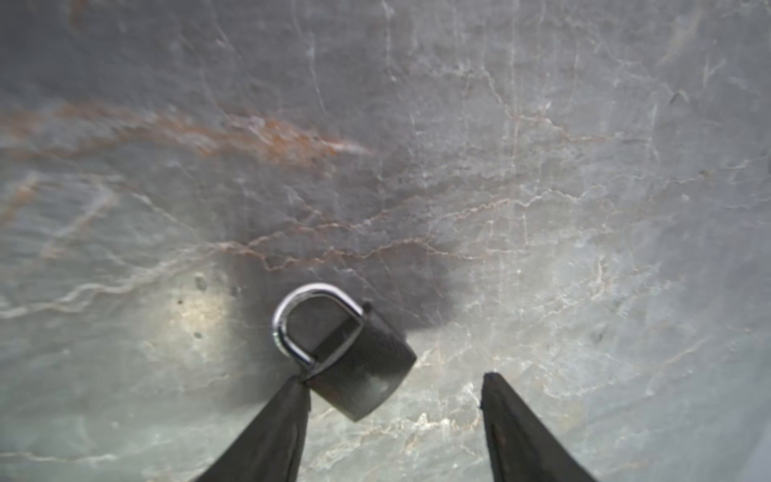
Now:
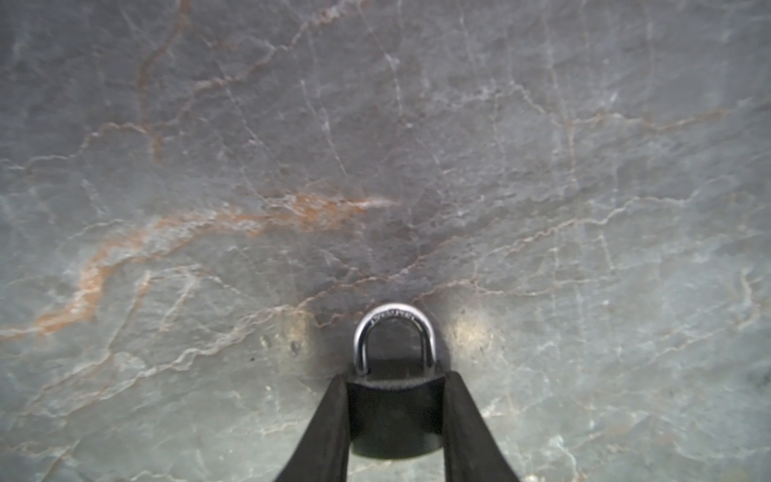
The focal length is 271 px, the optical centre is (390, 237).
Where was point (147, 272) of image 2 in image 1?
[32, 174]
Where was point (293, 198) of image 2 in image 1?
[261, 121]
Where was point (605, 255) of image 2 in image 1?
[524, 232]
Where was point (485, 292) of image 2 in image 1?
[434, 251]
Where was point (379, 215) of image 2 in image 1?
[351, 160]
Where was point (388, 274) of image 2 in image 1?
[351, 222]
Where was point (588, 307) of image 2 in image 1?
[507, 274]
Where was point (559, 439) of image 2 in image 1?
[470, 385]
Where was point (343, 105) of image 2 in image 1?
[332, 37]
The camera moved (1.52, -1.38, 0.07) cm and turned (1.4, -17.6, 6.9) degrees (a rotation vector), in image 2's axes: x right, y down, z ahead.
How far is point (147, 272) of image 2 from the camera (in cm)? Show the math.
Match in image 1: (32, 174)
Lens distortion: small
Without the rotation = (32, 174) rotated by (-1.4, 17.6, -6.9) degrees = (196, 224)
Shift in x = 196 - 147 = 49 px
Pixels from centre = 196 - 390 = -194 px
Depth = (focal length · move right - pixels from centre · move ahead) / shift = (271 · 1.52 - (-194) · 0.07) / 49 = (411.92 - (-13.58)) / 49 = 425.5 / 49 = 8.7 cm
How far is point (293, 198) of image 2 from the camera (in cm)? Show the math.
Match in image 1: (261, 121)
Lens distortion: small
Without the rotation = (261, 121) rotated by (-1.4, 17.6, -6.9) degrees = (342, 149)
Shift in x = 342 - 293 = 49 px
Pixels from centre = 342 - 390 = -48 px
Depth = (focal length · move right - pixels from centre · move ahead) / shift = (271 · 1.52 - (-48) · 0.07) / 49 = (411.92 - (-3.36)) / 49 = 415.28 / 49 = 8.5 cm
